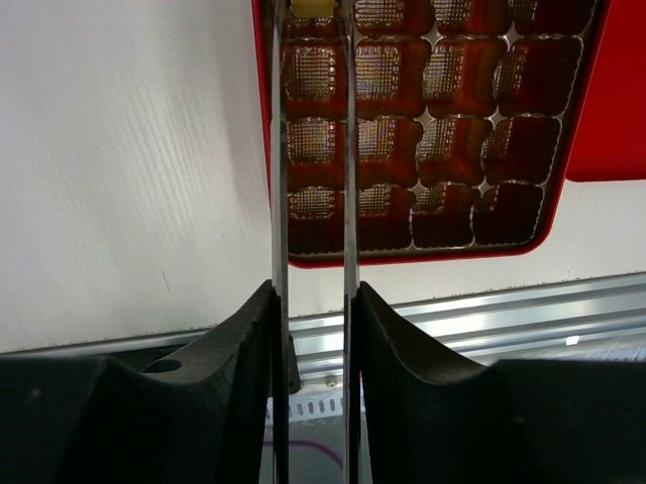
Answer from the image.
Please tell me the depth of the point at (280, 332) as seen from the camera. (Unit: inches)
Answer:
Roughly 5.3in
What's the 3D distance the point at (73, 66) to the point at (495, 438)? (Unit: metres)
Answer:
Roughly 0.298m
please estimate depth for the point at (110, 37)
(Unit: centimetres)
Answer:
Roughly 23.9cm
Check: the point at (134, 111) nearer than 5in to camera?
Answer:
No
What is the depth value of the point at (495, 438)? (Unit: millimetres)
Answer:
Roughly 39mm
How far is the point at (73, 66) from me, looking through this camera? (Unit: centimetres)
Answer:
Roughly 24.4cm
